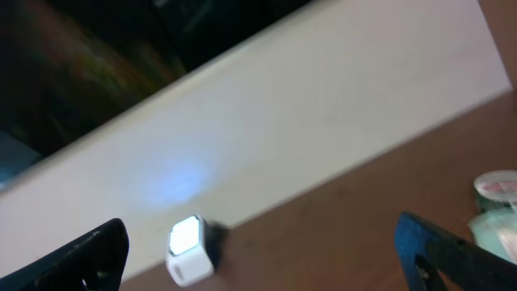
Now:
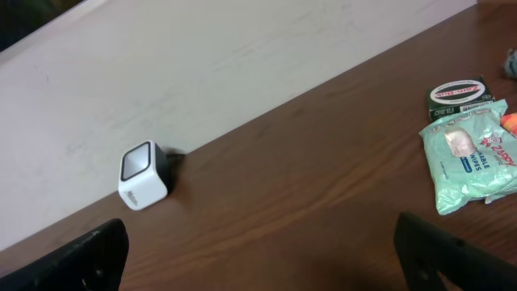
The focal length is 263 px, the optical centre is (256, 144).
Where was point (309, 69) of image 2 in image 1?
[348, 150]
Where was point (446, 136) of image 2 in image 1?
[501, 236]
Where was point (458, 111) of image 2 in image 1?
[508, 207]
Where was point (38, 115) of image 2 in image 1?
[106, 189]
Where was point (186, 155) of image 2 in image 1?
[229, 230]
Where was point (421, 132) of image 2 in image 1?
[469, 224]
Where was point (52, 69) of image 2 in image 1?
[123, 152]
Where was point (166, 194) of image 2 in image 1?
[212, 273]
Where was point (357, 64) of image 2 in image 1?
[394, 145]
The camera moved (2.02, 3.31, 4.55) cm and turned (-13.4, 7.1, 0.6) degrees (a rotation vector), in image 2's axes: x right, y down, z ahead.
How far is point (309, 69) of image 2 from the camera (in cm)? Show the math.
Same point in image 1: (348, 150)
Lens distortion: small
Corrected for the turn = (348, 150) rotated by (13.4, -7.1, -0.6) degrees = (314, 88)
Disparity in y = 88 - 69 = 19 px
Pixels from centre = 88 - 144 = -56 px
Depth = (focal length · move down - pixels from centre · move ahead) / disparity = (263 · 3.31 - (-56) · 4.55) / 19 = (870.53 - (-254.8)) / 19 = 1125.33 / 19 = 59.2 cm
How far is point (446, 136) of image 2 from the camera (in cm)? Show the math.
Same point in image 1: (501, 236)
Lens distortion: small
Corrected for the turn = (501, 236) rotated by (13.4, -7.1, -0.6) degrees = (437, 164)
Disparity in y = 164 - 136 = 28 px
Pixels from centre = 164 - 144 = 20 px
Depth = (focal length · move down - pixels from centre · move ahead) / disparity = (263 · 3.31 - 20 · 4.55) / 28 = (870.53 - 91) / 28 = 779.53 / 28 = 27.8 cm
